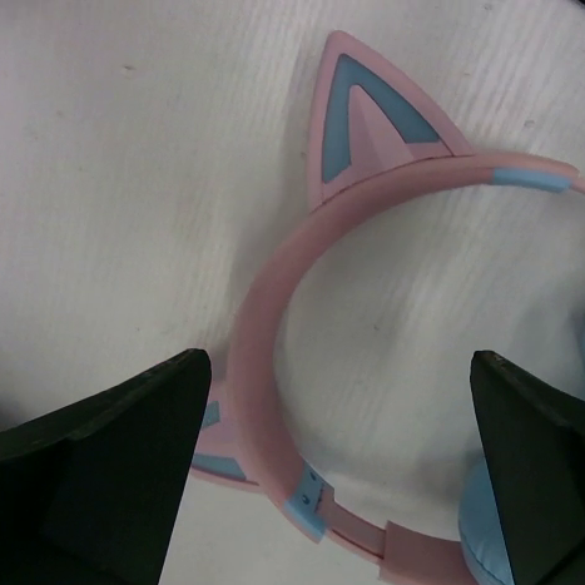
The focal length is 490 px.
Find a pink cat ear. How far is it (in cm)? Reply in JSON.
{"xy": [375, 122], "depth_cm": 14.9}
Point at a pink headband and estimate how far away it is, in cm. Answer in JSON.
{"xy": [383, 169], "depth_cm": 15.2}
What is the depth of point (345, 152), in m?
0.154
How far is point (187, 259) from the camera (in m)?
0.188
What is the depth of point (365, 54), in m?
0.151
